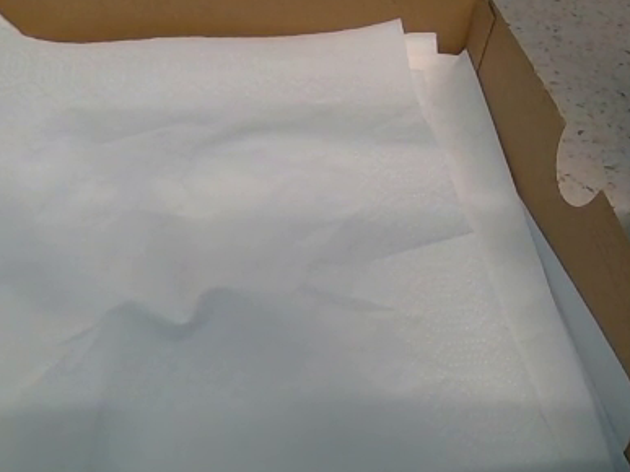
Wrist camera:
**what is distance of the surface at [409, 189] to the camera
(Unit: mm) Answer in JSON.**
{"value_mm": 214}

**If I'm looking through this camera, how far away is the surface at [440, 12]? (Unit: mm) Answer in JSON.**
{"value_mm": 264}

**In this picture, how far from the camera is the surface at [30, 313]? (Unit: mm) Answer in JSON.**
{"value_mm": 168}

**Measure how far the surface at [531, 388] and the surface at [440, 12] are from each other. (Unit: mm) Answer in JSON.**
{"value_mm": 163}

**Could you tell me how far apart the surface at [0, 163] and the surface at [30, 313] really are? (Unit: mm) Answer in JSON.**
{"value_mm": 59}

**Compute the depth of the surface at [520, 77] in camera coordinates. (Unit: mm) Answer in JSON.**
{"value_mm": 224}

